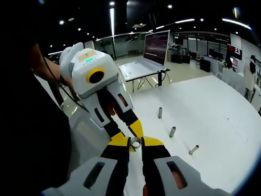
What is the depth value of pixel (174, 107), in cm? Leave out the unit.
41.6

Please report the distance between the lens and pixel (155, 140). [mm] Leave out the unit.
93

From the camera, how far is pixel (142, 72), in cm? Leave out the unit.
48.9

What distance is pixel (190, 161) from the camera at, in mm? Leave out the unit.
184

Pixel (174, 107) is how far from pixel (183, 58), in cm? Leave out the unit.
502.1

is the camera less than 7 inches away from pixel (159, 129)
No

